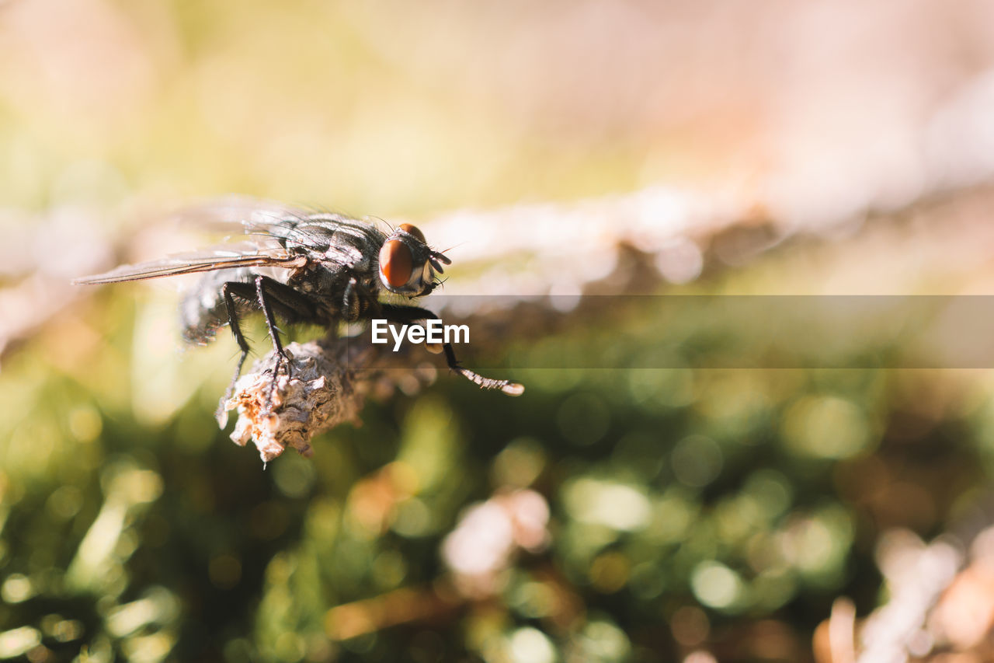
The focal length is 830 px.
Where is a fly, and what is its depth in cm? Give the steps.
Location: (304, 279)
Opposite edges: (78, 279), (439, 283)
Size in the image = √((439 - 78)² + (283 - 279)²) = 361 px
True size ≈ 1.2 cm
Depth = focal length · true size / size in the image = 830 · 1.2 / 361 = 2.8 cm
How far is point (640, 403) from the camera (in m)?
0.035
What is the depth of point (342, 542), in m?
0.028
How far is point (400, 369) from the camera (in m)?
0.027
